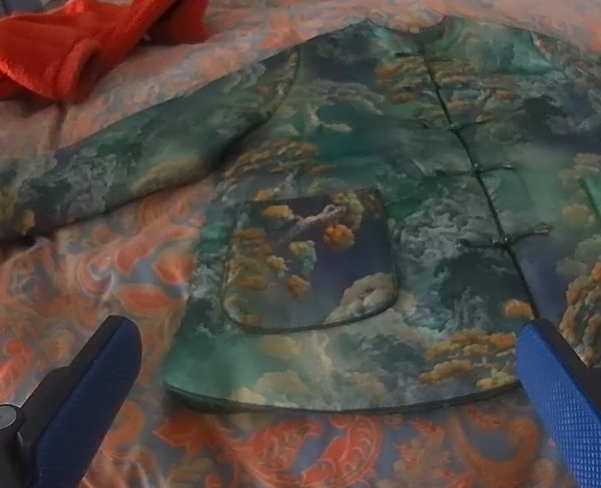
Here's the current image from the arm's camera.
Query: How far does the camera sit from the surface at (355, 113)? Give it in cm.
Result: About 50.3 centimetres.
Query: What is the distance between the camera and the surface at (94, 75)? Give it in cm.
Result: About 66.1 centimetres.
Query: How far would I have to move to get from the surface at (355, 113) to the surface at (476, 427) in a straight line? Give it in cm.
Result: About 36.4 centimetres.
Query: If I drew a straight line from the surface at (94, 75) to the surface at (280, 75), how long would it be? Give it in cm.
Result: About 33.9 centimetres.
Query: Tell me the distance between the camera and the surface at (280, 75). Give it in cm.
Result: About 56.6 centimetres.
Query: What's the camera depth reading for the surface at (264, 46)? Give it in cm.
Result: About 65.7 centimetres.
